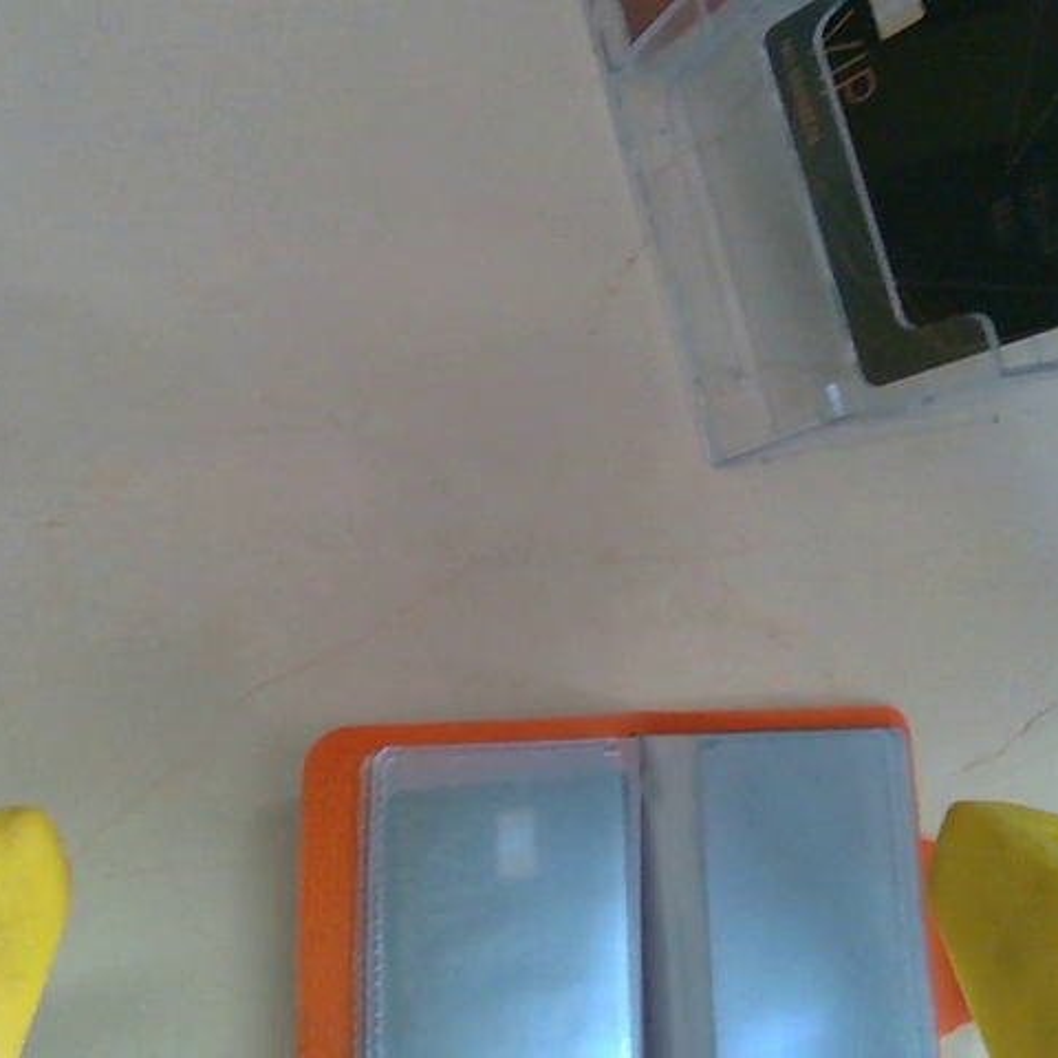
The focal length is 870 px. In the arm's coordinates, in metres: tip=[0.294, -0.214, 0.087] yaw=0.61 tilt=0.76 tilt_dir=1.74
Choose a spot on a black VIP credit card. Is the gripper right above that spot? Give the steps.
Black VIP credit card: at (1001, 197)
Going straight down, the gripper lands at: (389, 815)
Offset right in the image ≈ 0.111 m
Offset up in the image ≈ 0.112 m
Image right, in the arm's axes = (cos(yaw), sin(yaw)) = (cos(0.61), sin(0.61)) = (0.820, 0.573)
Image up, in the arm's axes = (-sin(yaw), cos(yaw)) = (-0.573, 0.820)
Move = offset right × image right + offset up × image up = 0.111 × (0.820, 0.573) + 0.112 × (-0.573, 0.820) = (0.027, 0.155) m
New position = tip + move = (0.294, -0.214) + (0.027, 0.155) = (0.321, -0.059) m
Distance to move = √(0.027² + 0.155²) = 0.157 m
Lined up (within 0.02 m)? 0.157 ≥ 0.02, so no
